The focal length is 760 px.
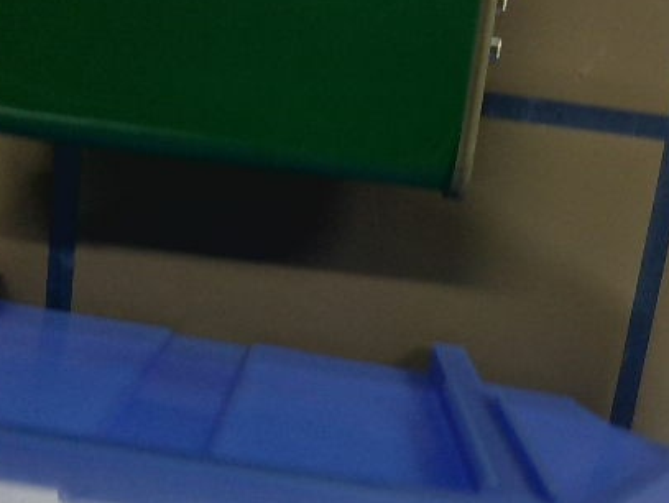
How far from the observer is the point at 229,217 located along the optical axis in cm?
30.5

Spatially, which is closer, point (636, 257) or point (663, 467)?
point (663, 467)

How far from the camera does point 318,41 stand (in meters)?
0.226

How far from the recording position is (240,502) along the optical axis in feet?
0.581

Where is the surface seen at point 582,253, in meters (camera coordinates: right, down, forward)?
(0.101, 0.001, 0.307)

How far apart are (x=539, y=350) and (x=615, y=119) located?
3.89 inches

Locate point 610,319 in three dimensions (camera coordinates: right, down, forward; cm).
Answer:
(11.5, 2.8, 31.2)

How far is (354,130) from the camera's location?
23.1 cm

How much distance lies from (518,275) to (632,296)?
4.9cm

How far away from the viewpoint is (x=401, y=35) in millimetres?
225

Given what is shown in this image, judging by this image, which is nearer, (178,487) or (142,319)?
(178,487)

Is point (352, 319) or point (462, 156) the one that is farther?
point (352, 319)

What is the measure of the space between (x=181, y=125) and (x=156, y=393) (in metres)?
0.083

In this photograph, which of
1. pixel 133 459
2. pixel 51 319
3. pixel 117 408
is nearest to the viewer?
pixel 133 459

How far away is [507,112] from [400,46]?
0.087 m

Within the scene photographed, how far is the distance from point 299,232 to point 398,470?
0.419 ft

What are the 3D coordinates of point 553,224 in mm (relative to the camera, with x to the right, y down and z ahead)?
(88, -11, 305)

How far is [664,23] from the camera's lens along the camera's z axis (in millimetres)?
291

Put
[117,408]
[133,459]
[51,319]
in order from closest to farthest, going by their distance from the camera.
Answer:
[133,459] < [117,408] < [51,319]

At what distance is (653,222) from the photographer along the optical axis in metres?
0.305

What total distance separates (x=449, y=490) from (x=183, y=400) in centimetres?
9.1

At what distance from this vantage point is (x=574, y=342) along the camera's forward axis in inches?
12.34

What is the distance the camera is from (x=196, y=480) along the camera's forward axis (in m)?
0.177
